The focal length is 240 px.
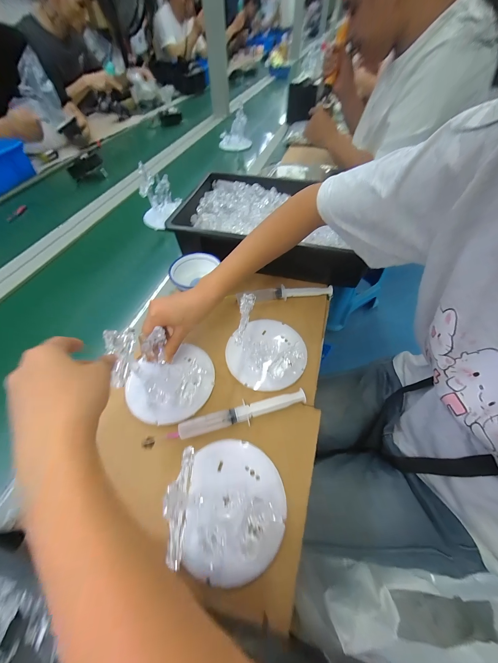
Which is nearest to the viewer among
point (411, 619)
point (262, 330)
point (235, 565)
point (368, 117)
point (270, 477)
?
point (235, 565)

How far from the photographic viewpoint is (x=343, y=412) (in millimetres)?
447

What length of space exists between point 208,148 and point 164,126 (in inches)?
23.14

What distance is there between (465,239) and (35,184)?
1198 mm

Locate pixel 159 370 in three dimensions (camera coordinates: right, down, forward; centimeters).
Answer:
(-13.1, 5.7, 34.5)

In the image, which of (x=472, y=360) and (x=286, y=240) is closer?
(x=472, y=360)

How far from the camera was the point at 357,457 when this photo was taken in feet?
1.41

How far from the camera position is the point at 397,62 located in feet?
2.05

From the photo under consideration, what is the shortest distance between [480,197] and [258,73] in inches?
84.64

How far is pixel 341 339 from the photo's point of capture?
1.46m

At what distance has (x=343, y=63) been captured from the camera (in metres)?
0.73

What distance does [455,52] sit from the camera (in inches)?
19.49

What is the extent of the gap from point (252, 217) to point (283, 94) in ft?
6.43

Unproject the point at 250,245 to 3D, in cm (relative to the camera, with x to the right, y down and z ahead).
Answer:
(0.3, -12.9, 35.4)

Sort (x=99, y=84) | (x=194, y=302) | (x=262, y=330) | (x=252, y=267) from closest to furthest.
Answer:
(x=194, y=302) < (x=252, y=267) < (x=262, y=330) < (x=99, y=84)

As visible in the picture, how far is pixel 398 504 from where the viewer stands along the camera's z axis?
34.6 cm

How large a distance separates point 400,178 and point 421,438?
38.3cm

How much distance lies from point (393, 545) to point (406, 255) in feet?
1.33

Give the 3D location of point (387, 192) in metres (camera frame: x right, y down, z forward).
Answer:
(0.153, -0.153, 0.262)

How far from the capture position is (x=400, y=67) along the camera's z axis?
0.60 m

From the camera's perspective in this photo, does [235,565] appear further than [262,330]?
No

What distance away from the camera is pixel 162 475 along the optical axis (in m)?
0.29
